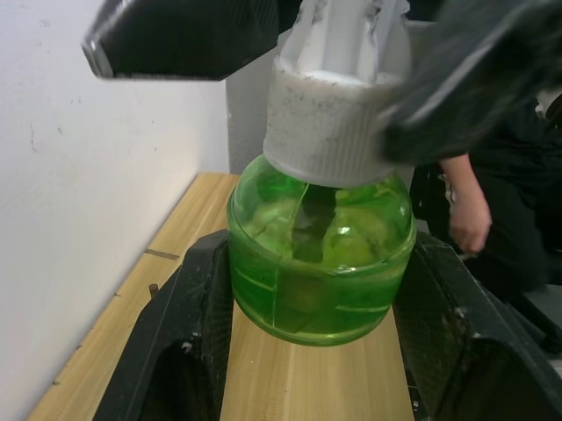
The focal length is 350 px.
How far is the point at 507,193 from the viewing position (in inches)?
33.53

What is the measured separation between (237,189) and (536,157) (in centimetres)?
101.9

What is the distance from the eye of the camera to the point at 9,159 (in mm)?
234

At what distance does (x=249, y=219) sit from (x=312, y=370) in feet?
0.88

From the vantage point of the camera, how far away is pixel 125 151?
36.9 centimetres

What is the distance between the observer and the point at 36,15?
0.24 metres

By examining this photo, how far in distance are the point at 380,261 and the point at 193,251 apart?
1.59 inches

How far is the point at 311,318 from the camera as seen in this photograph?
0.07 m

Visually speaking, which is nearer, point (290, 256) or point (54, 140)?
point (290, 256)

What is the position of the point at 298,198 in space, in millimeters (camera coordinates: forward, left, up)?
(63, -3, 2)

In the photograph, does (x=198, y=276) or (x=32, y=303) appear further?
(x=32, y=303)

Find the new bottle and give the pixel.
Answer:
(320,255)

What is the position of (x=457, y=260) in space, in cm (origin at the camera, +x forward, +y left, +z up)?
(7.2, -3.7, -1.1)

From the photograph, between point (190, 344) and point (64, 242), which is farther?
point (64, 242)

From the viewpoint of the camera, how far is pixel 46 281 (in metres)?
0.28

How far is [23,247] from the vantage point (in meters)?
0.25

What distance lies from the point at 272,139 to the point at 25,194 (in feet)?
0.86

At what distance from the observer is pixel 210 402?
0.205 feet
